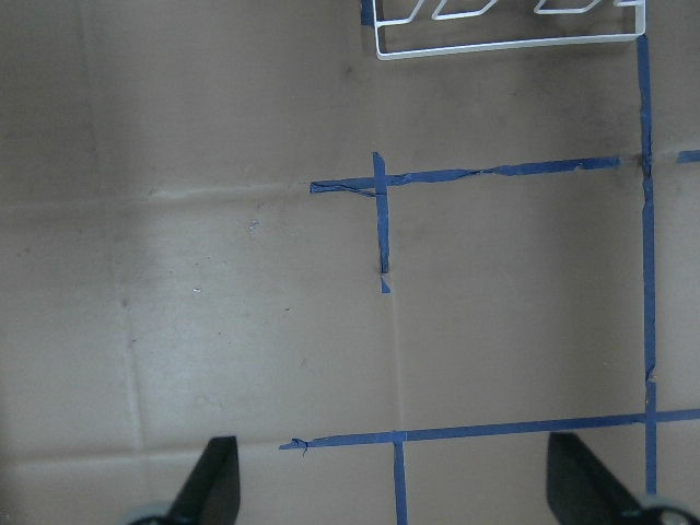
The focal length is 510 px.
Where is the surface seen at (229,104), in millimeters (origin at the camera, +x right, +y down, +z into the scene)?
(-110, -141, 454)

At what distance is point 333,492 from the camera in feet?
1.61

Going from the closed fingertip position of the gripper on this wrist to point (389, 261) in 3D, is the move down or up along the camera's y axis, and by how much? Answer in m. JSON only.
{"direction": "up", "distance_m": 0.058}

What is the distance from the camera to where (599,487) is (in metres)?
0.12

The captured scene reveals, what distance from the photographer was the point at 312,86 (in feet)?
1.48

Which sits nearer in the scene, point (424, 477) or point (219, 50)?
point (219, 50)

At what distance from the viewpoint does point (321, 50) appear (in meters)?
0.45

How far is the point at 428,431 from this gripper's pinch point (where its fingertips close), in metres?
0.34

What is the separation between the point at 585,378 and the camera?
47.7 cm

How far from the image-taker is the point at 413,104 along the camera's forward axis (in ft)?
1.48

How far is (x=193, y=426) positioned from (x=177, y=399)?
0.03 metres

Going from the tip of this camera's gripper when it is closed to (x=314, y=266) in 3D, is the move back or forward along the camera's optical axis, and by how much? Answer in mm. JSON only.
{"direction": "forward", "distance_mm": 308}

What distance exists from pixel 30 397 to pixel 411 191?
411 mm

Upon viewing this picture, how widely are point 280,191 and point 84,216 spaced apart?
181 mm

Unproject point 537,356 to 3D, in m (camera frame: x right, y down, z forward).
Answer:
(0.173, 0.087, 0.475)

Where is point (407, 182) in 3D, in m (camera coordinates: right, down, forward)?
(0.050, -0.073, 0.460)

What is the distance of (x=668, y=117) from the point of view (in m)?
0.45

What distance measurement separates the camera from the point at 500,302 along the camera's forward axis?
0.47 metres

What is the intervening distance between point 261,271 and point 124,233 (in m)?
0.13

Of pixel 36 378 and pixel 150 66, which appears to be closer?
pixel 150 66

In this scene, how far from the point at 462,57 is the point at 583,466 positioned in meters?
0.40

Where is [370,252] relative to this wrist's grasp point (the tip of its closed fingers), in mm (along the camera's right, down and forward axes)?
(5, -67, 306)

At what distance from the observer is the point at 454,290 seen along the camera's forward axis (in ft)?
1.54

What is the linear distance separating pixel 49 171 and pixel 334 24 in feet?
0.94
